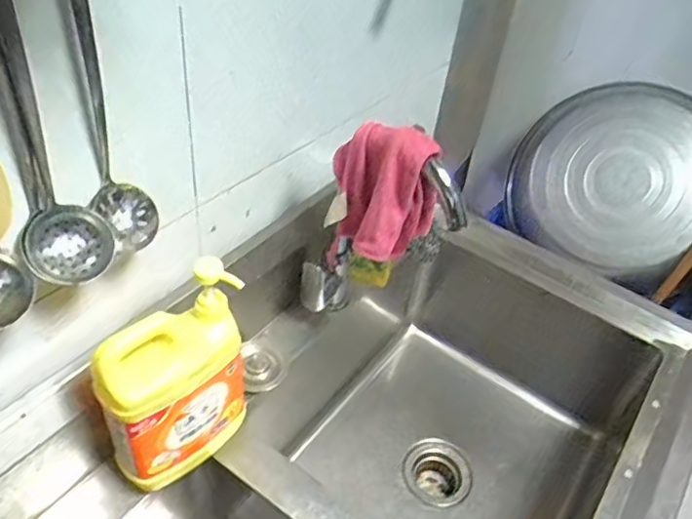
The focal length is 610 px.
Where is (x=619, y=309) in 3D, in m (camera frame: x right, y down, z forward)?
(0.429, 0.079, 0.952)

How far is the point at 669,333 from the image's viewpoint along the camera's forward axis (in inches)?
36.77

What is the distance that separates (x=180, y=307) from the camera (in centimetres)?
66.8

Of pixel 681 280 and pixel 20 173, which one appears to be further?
pixel 681 280

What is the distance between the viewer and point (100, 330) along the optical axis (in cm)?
65.0

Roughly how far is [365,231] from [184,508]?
1.469 ft

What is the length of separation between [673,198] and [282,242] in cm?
140.3

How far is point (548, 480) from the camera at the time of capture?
1034 mm

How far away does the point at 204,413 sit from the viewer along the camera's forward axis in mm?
636

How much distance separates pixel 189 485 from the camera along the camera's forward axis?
2.580ft

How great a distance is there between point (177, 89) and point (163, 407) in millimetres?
311

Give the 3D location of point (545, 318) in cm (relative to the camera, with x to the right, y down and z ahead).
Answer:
(33.9, 10.0, 103.3)

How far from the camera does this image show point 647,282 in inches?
80.42

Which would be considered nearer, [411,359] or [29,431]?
[29,431]

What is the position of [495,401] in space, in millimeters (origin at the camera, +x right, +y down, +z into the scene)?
(288, 273, 1168)

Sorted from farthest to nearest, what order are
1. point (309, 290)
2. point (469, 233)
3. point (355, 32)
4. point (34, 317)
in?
point (469, 233) > point (355, 32) > point (309, 290) > point (34, 317)

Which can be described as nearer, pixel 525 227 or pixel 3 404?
pixel 3 404

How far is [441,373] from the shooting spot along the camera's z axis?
1.199 m

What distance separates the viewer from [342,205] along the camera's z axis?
0.732m

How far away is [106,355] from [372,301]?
0.727m

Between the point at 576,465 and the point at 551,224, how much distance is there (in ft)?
3.121

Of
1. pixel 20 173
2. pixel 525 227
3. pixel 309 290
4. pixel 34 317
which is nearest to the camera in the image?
pixel 20 173

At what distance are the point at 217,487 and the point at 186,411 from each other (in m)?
0.203
